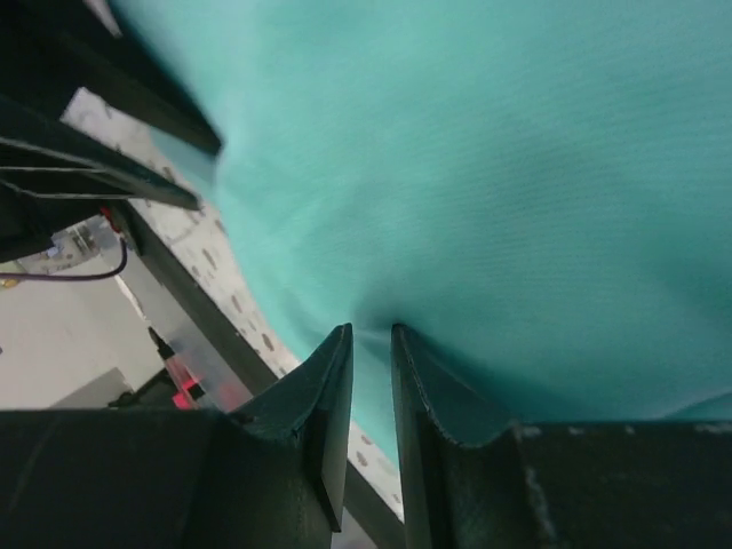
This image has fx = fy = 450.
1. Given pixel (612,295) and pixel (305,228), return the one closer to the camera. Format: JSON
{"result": "pixel (612,295)"}
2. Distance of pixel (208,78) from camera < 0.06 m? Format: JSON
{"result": false}
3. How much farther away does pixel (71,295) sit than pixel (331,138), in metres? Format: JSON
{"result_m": 2.062}
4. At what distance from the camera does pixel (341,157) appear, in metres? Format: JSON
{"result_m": 0.118}
